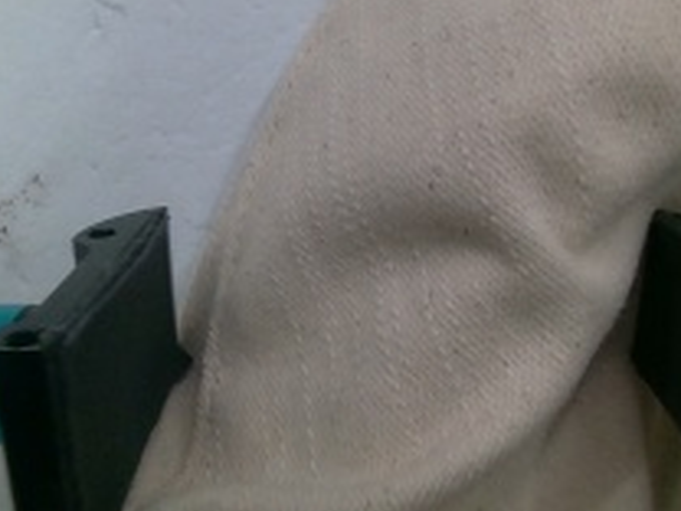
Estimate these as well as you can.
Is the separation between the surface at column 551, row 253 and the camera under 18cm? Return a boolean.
True
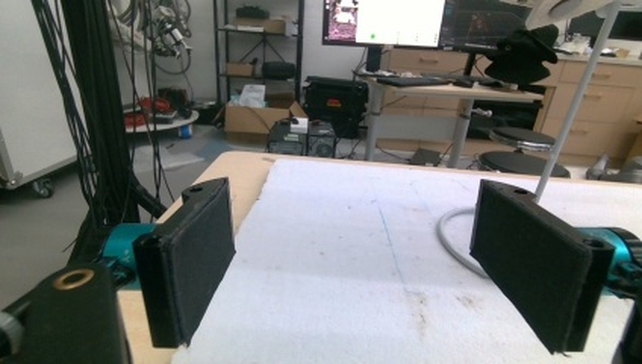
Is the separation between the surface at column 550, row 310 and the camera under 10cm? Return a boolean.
True
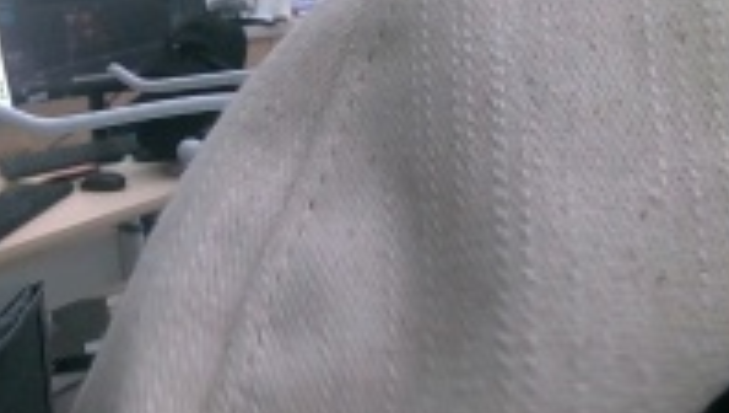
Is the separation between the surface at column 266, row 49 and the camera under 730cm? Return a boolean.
True
